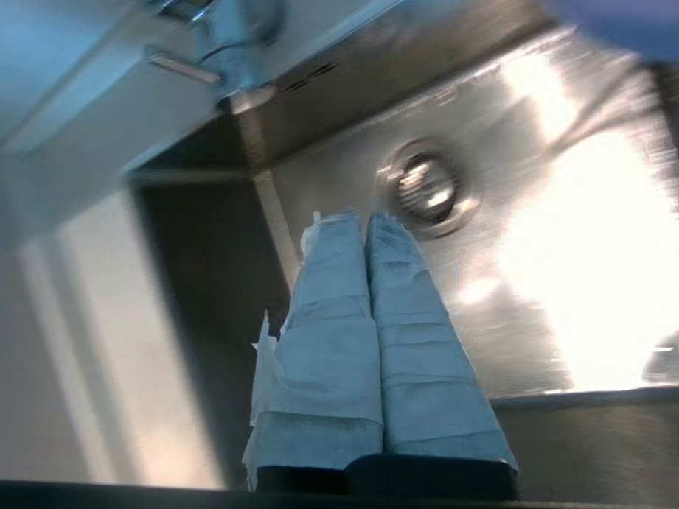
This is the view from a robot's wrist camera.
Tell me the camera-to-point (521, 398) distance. Estimated at 56.0 centimetres.
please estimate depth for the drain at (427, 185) Roughly 57.7 centimetres from the viewpoint.
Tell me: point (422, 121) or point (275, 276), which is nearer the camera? Pretty sure it's point (422, 121).
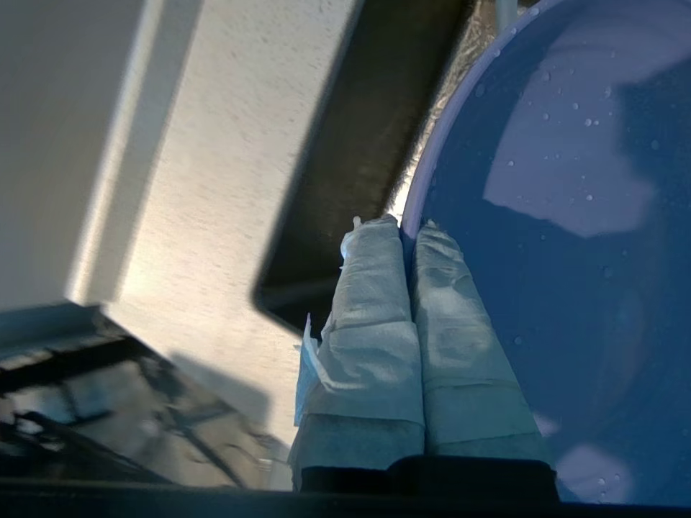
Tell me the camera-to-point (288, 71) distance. Estimated at 40.9 centimetres.
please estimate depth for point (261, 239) Roughly 43.0 centimetres from the viewpoint.
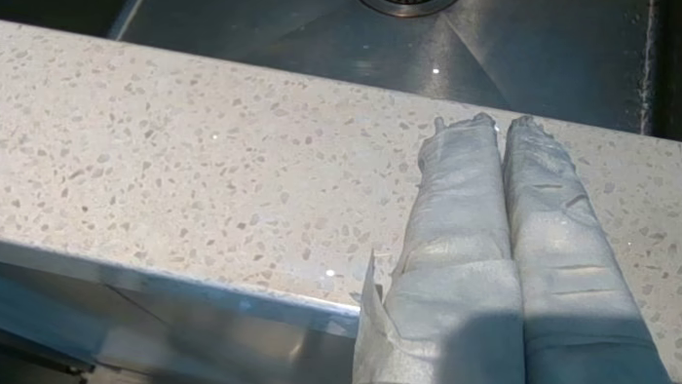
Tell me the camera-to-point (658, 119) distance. Estimated at 47.5 centimetres.
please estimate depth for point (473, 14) Roughly 56.0 centimetres from the viewpoint.
